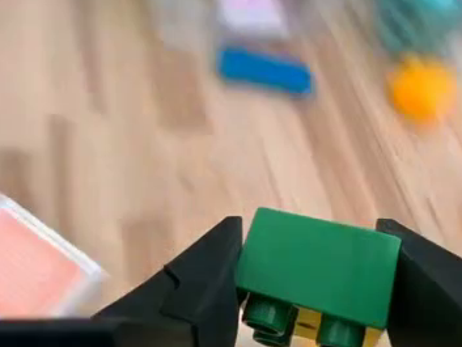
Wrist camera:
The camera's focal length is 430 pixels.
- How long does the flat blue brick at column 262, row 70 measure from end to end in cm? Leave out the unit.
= 9.8
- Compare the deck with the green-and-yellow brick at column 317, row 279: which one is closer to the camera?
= green-and-yellow brick
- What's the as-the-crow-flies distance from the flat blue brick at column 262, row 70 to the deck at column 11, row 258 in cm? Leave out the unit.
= 27.1
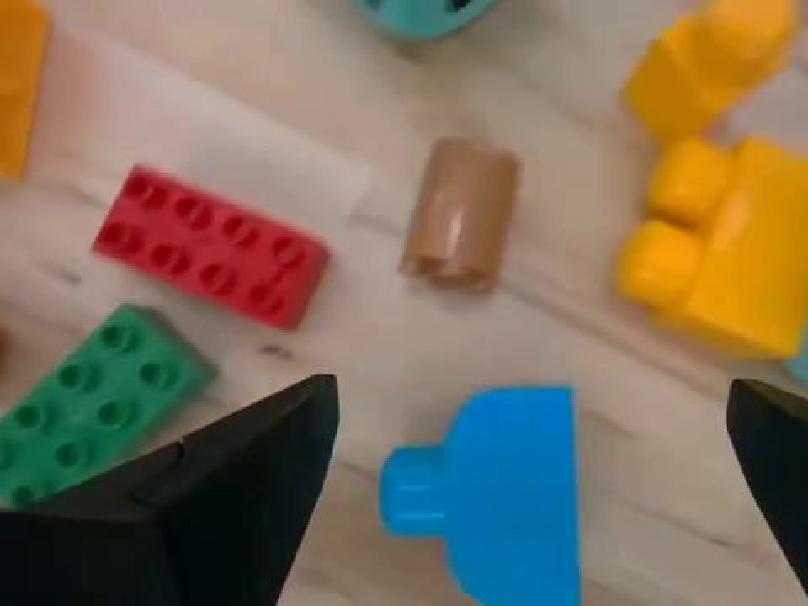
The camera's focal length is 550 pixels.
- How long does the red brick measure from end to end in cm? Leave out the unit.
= 6.7
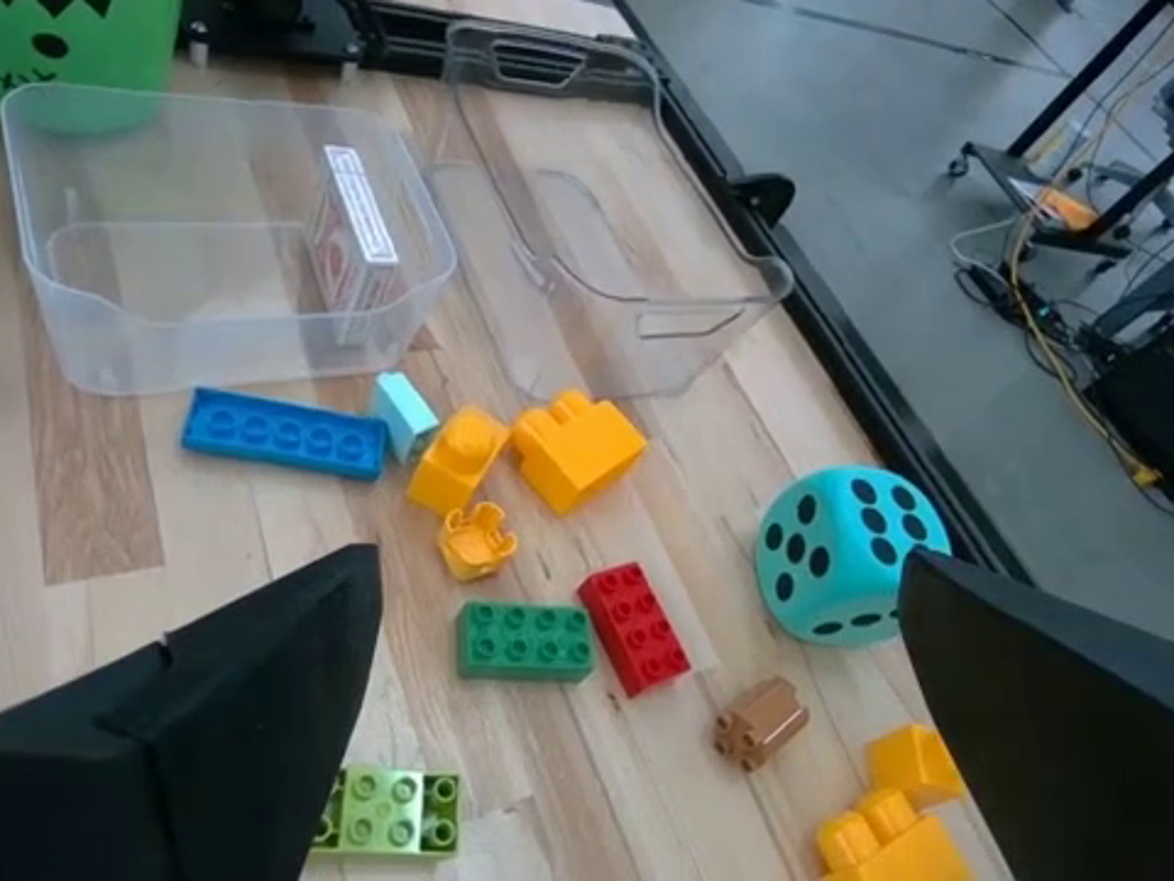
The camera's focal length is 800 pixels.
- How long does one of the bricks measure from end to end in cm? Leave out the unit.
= 6.5
